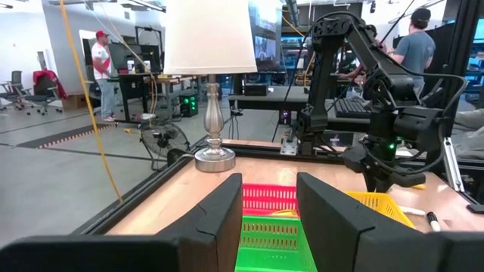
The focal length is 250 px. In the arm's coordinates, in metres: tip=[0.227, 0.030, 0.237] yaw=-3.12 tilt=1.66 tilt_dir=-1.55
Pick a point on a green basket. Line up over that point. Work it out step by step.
Green basket: pixel (274, 250)
Where the gripper would land: below the picture
Gap right in the picture ≈ 0.042 m
Gap up in the picture ≈ 0.248 m
Picture right, in the arm's axes = (cos(yaw), sin(yaw)) = (cos(-3.12), sin(-3.12)) = (-1.000, -0.022)
Picture up, in the arm's axes = (-sin(yaw), cos(yaw)) = (0.022, -1.000)
Move = gap right × picture right + gap up × picture up = 0.042 × (-1.000, -0.022) + 0.248 × (0.022, -1.000) = (-0.037, -0.249) m
New position = tip + move = (0.227, 0.030) + (-0.037, -0.249) = (0.190, -0.219) m
Distance to move = √((-0.037)² + (-0.249)²) = 0.252 m
Lined up before the move (within 0.02 m)? 0.252 ≥ 0.02, so no
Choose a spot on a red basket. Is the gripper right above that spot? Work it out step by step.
Red basket: pixel (268, 199)
Where the gripper would land: below the picture
Gap right in the picture ≈ 0.042 m
Gap up in the picture ≈ 0.382 m
Picture right, in the arm's axes = (cos(yaw), sin(yaw)) = (cos(-3.12), sin(-3.12)) = (-1.000, -0.022)
Picture up, in the arm's axes = (-sin(yaw), cos(yaw)) = (0.022, -1.000)
Move = gap right × picture right + gap up × picture up = 0.042 × (-1.000, -0.022) + 0.382 × (0.022, -1.000) = (-0.034, -0.383) m
New position = tip + move = (0.227, 0.030) + (-0.034, -0.383) = (0.193, -0.353) m
Distance to move = √((-0.034)² + (-0.383)²) = 0.385 m
Lined up (within 0.02 m)? 0.385 ≥ 0.02, so no
